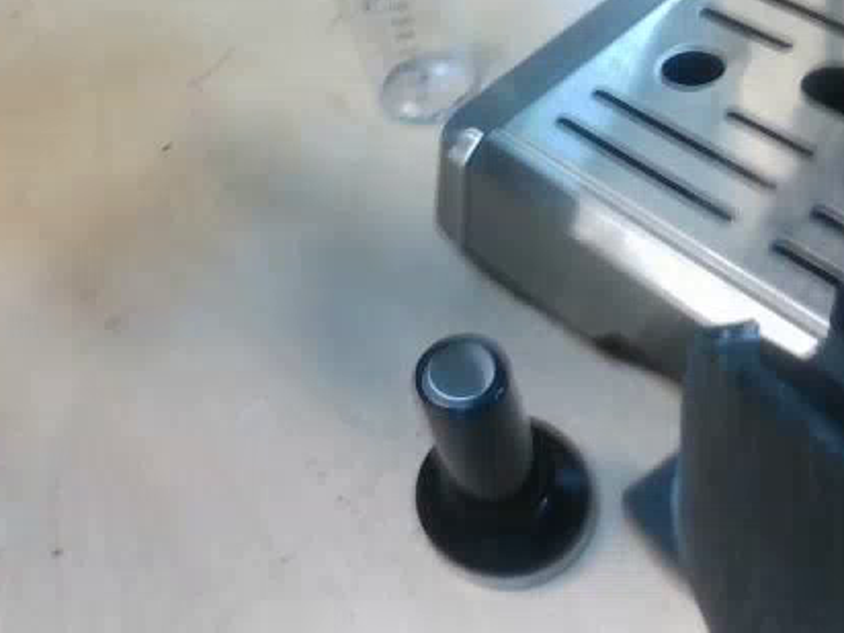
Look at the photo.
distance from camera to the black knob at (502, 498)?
13.5 inches
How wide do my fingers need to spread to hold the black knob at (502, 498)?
1.7 inches
